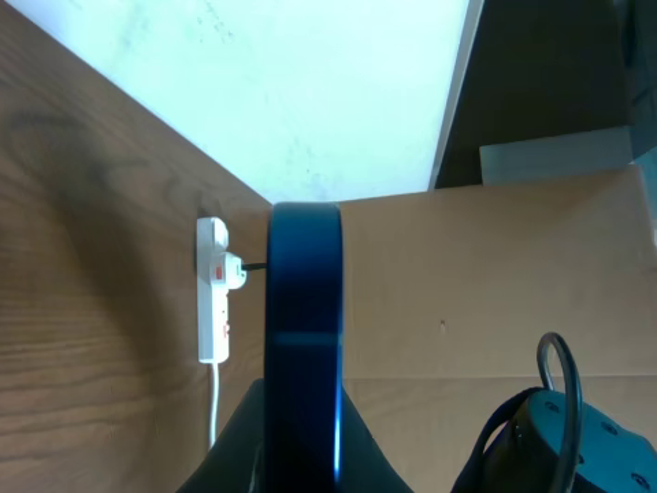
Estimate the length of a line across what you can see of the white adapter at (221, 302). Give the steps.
Actual span ≈ 20.4 cm
Edges: (219, 219), (223, 360)
Span in the image = √((223 - 219)² + (360 - 219)²) = 141 px
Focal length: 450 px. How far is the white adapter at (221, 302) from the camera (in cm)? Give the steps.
Distance = focal length × actual span / span in the image = 450 × 20.4 / 141 = 65.1 cm
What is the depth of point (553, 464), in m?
0.179
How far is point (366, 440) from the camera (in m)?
0.069
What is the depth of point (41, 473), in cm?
33.6
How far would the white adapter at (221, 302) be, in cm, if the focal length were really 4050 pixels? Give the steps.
Distance = focal length × actual span / span in the image = 4050 × 20.4 / 141 = 586.0 cm
